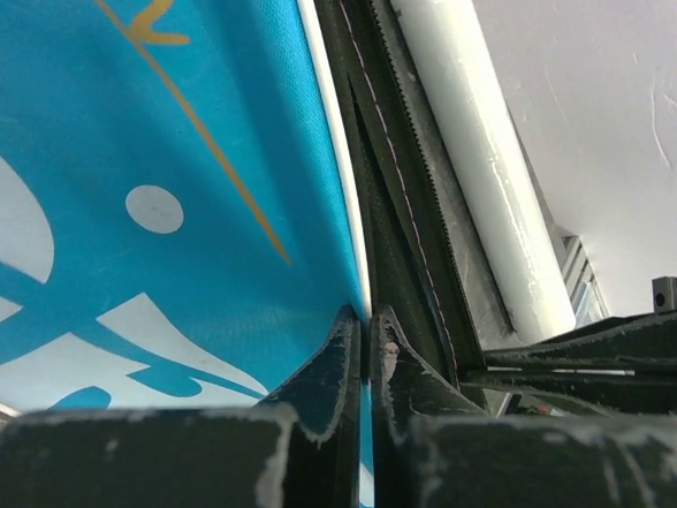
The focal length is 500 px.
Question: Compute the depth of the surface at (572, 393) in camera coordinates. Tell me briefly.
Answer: The surface at (572, 393) sits 17.1 cm from the camera.

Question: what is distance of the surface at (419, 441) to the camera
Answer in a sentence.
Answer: In camera coordinates, the surface at (419, 441) has a depth of 3.6 cm.

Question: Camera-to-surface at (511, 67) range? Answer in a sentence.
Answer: Looking through the camera, the surface at (511, 67) is about 58.0 cm away.

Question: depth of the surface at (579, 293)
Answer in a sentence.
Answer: Judging by eye, the surface at (579, 293) is 67.2 cm from the camera.

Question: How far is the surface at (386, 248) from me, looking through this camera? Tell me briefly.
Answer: The surface at (386, 248) is at a depth of 14.8 cm.

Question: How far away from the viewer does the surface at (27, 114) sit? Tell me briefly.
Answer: The surface at (27, 114) sits 16.7 cm from the camera.

